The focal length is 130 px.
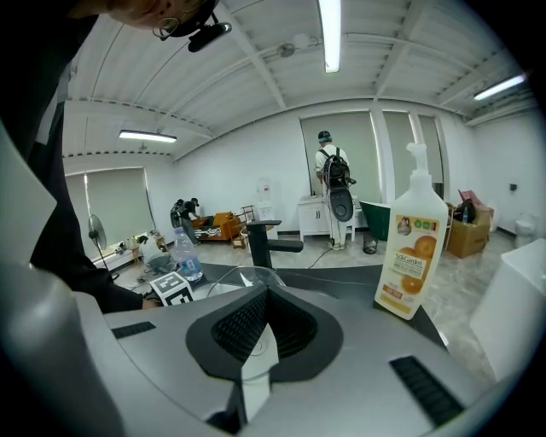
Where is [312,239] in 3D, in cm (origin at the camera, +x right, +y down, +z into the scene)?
(81.1, 32.7, 234.3)

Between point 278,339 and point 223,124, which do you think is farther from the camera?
point 223,124

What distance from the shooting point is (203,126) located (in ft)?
7.791

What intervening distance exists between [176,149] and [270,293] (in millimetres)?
4584

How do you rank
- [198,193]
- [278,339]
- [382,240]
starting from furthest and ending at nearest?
[198,193] → [382,240] → [278,339]

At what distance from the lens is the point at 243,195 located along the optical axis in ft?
9.653

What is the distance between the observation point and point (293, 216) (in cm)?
270.7

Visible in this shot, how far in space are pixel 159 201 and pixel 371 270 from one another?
449.7 centimetres

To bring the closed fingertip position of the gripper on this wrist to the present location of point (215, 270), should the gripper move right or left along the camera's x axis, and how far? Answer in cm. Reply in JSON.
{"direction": "left", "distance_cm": 20.4}

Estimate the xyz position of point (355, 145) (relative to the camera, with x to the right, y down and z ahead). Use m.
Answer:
(1.715, -1.535, 2.074)

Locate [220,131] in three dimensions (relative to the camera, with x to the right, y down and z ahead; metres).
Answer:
(-1.187, -2.187, 2.634)

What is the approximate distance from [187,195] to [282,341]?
4341 millimetres

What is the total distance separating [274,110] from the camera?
216.0cm

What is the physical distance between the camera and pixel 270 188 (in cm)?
249.0

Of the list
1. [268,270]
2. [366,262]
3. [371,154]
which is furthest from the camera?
[371,154]

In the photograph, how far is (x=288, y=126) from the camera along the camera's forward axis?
2308 mm

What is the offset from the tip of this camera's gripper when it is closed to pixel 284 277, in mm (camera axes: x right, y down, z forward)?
(53, 117, 267)

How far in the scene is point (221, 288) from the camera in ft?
1.281

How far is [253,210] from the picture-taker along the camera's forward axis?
2.931 meters

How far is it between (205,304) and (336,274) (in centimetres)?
37.5

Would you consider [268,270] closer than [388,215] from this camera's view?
Yes

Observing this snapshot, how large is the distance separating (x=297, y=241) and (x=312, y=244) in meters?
1.969

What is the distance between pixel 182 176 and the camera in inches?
134.46

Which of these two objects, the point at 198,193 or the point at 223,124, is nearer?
the point at 223,124

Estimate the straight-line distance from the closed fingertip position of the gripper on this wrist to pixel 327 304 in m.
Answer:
0.057

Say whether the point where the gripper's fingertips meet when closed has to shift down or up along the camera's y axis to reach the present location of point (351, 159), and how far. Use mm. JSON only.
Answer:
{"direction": "up", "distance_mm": 1310}

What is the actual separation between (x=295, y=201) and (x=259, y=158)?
1.219 meters
